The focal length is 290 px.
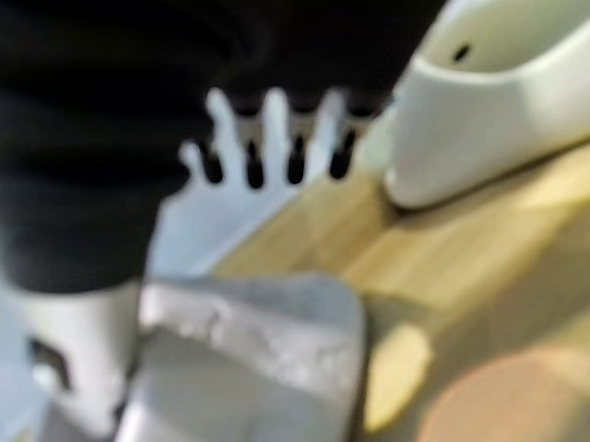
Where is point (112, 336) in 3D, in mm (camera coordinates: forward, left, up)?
(77, 44, -27)

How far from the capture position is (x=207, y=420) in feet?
0.27

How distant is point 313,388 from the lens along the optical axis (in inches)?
3.63

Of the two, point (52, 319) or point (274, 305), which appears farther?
point (274, 305)

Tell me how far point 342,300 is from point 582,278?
6.8cm

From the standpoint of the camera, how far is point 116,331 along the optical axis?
77 mm

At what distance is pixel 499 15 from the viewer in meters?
0.13

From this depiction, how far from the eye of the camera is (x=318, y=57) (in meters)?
0.07

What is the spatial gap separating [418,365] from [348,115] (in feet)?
0.27

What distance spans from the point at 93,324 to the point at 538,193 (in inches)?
5.86

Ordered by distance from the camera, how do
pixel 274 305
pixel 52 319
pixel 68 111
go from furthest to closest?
pixel 274 305
pixel 52 319
pixel 68 111

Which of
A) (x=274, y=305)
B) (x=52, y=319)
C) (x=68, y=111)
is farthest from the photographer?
(x=274, y=305)

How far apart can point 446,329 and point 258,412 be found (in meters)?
0.06

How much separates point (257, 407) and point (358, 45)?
10.0 cm

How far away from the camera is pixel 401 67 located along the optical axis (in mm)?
74

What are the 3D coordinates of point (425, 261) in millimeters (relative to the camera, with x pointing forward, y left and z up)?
(127, -63, -12)

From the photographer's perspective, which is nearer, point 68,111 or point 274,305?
point 68,111

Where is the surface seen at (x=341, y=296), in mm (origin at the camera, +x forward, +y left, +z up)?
(116, -24, -25)

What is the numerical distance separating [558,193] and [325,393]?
10.3 cm

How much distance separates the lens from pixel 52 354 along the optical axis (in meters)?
0.08

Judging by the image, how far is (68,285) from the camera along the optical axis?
67 millimetres

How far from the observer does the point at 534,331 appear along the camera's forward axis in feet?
0.23

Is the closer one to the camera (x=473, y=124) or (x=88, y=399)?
(x=88, y=399)
